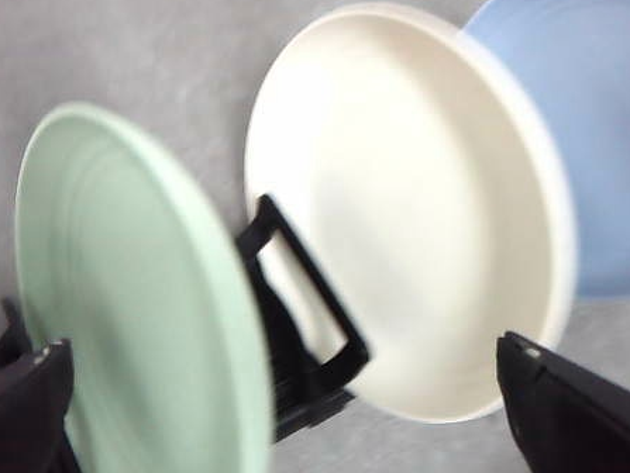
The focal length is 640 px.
Q1. What's the depth of the green plate at (143, 338) in this frame?
A1. Approximately 0.279 m

Q2. From where the camera sits, does point (527, 199) lie nearer than point (117, 418)? True or false?
A2. True

Q3. What depth does the camera see point (529, 182) at?
A3. Approximately 0.235 m

Q4. How far is it from point (618, 159) over to the green plate at (143, 338)?
A4. Approximately 0.273 m

Q5. Work out how far point (183, 307) is from point (527, 199).
A5. Approximately 0.132 m

Q6. Which is farther away in this picture, point (183, 307) or point (355, 441)?
A6. Point (355, 441)

Q7. How far from the camera would you say point (251, 158) is?
A7. Approximately 0.362 m

Q8. Depth to point (618, 159), please.
A8. Approximately 0.365 m

